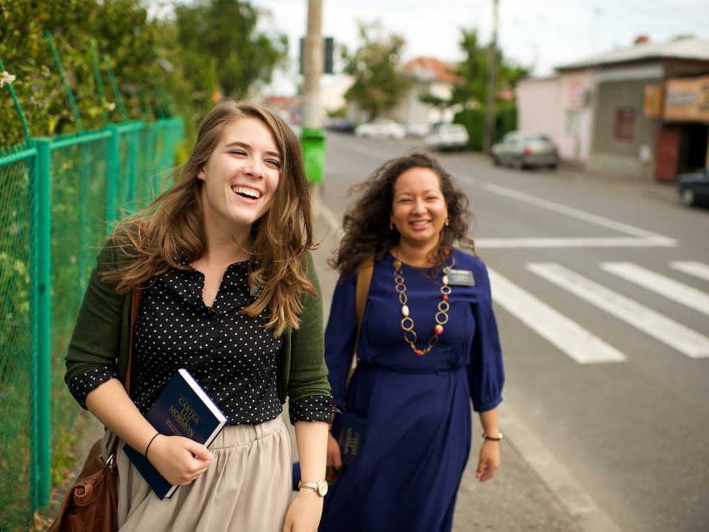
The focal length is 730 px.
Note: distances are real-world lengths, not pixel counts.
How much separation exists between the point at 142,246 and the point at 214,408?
18.4 inches

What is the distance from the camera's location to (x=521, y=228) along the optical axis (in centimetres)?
1375

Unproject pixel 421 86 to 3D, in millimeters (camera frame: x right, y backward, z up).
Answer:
(6342, -69059, 17084)

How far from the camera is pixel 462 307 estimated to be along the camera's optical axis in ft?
9.68

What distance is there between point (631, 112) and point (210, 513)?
28.9 metres

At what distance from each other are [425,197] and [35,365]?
1.97 meters

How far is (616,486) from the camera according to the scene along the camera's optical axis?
437 centimetres

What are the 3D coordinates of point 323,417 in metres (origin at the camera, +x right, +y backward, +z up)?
(-0.08, -2.00, -0.42)

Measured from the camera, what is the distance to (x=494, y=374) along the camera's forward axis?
3.05 m

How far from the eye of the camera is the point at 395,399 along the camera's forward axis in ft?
9.31

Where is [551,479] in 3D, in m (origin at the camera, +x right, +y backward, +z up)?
(1.17, -4.31, -1.26)

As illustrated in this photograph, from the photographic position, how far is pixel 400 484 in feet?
9.27

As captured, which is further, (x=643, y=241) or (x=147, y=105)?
(x=643, y=241)

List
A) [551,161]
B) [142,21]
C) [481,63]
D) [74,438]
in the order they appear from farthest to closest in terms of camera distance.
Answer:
[481,63] > [551,161] > [142,21] > [74,438]

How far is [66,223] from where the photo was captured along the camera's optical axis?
4313 millimetres

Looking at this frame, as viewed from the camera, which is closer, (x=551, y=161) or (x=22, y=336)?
(x=22, y=336)

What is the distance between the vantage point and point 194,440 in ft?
5.71

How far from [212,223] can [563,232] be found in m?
12.3

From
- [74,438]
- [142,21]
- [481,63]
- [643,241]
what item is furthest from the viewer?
[481,63]

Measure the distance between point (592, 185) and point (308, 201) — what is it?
22.8 m

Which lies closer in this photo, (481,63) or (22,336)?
(22,336)

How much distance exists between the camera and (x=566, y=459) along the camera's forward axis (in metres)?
4.71

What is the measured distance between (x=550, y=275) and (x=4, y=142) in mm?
7759
